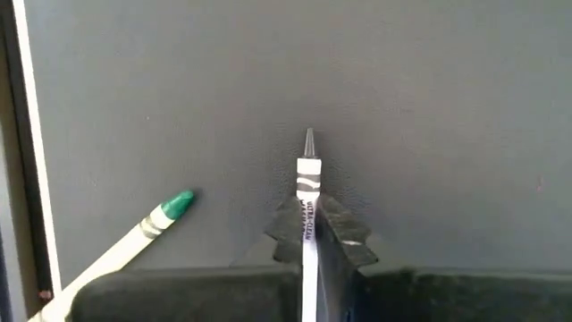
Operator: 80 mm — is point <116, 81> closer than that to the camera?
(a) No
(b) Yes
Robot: a
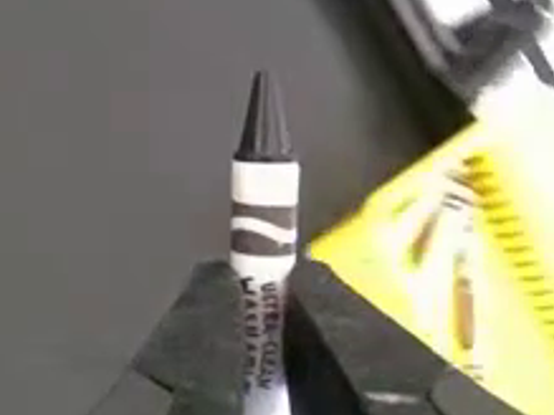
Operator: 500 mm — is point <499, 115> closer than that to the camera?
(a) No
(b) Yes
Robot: b
